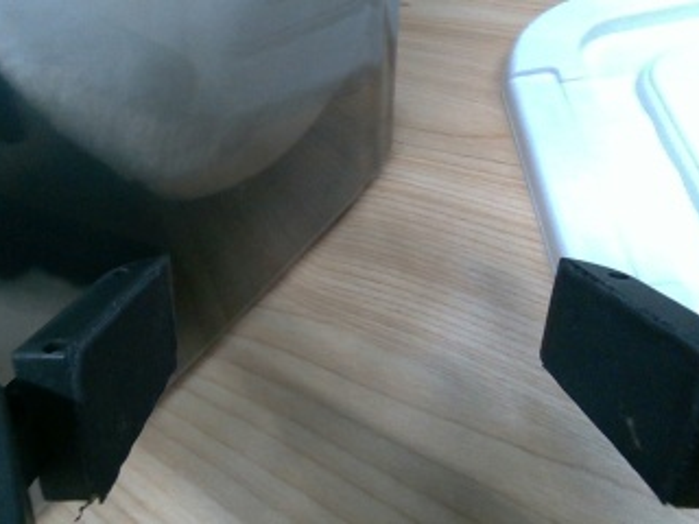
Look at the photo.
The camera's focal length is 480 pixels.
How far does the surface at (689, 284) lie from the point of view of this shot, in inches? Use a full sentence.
The camera sees the surface at (689, 284) at a depth of 5.1 inches.
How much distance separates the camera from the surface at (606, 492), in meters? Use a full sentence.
The z-distance from the camera to the surface at (606, 492) is 0.109 meters.
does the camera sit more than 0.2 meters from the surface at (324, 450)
no
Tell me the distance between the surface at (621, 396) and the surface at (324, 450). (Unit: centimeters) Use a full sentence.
Between the surface at (621, 396) and the surface at (324, 450), the distance is 7.1 centimeters.
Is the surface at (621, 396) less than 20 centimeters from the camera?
yes
